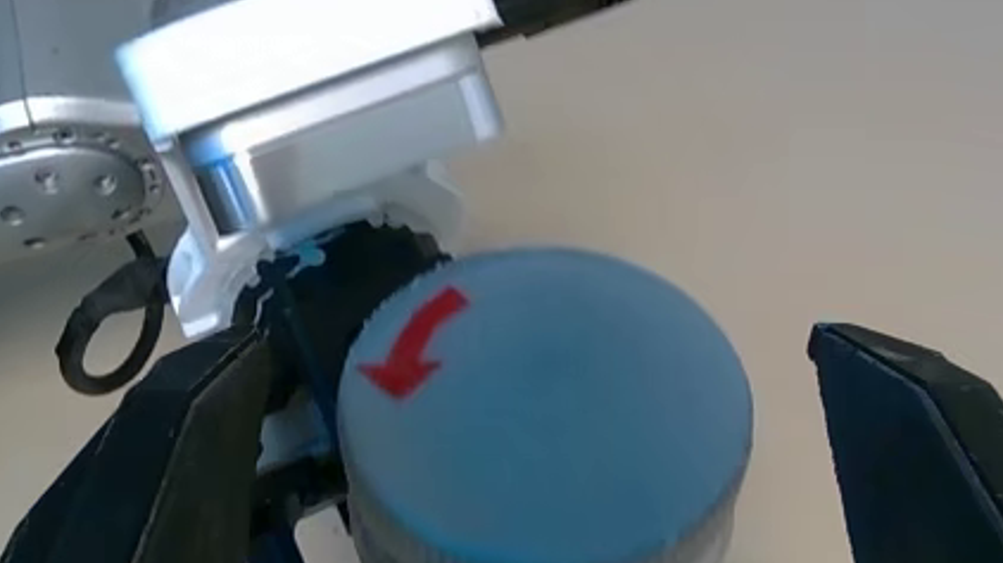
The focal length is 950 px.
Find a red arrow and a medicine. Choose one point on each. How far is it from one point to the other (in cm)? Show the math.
Red arrow: at (402, 374), depth ~ 12.5 cm
Medicine: at (545, 409), depth ~ 12.1 cm
Offset across the image ~ 1.9 cm
Depth offset = 12.5 - 12.1 = 0.4 cm
Straight-line distance = sqrt(offset across the image**2 + depth offset**2) = sqrt(1.9**2 + 0.4**2) = 1.9 cm
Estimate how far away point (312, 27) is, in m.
0.13
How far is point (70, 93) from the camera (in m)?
0.21
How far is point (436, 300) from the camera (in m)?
0.13
